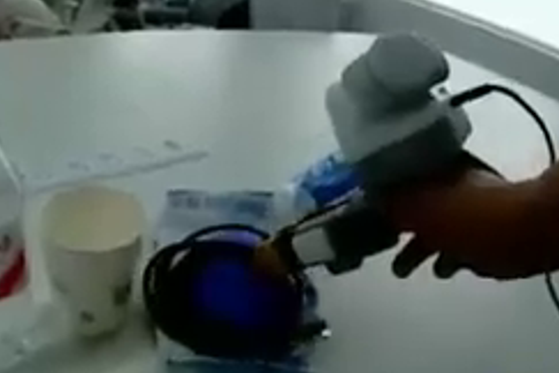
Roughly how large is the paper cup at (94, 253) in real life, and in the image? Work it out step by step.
Actual size ≈ 10.1 cm
Endpoints: (94, 187), (94, 335)
Apparent size = 335 − 187 = 148 px
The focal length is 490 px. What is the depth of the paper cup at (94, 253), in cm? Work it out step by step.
Distance from the camera = focal length × actual size ÷ apparent size = 490 × 10.1 ÷ 148 = 33.4 cm
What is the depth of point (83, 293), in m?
0.288
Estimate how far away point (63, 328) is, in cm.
31.1
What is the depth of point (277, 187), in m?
0.504
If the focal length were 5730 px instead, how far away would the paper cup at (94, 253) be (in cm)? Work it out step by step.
Distance from the camera = focal length × actual size ÷ apparent size = 5730 × 10.1 ÷ 148 = 391.0 cm
